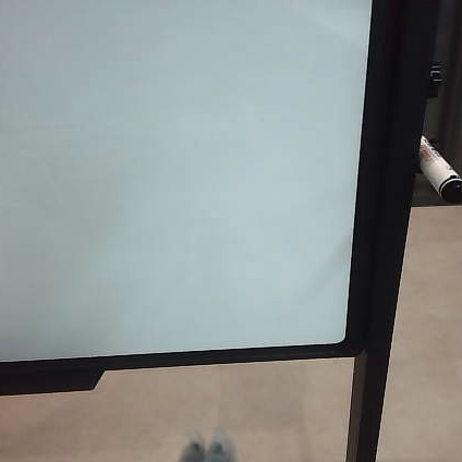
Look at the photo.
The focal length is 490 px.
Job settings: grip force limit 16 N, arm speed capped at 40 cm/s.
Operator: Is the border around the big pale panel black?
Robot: Yes, the panel has a black border.
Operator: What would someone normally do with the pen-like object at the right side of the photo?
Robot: It is a marker, normally used for writing or drawing.
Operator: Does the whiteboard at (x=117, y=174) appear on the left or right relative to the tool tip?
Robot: Left.
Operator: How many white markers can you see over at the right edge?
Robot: There is one white marker there.
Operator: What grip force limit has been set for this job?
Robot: 16 N
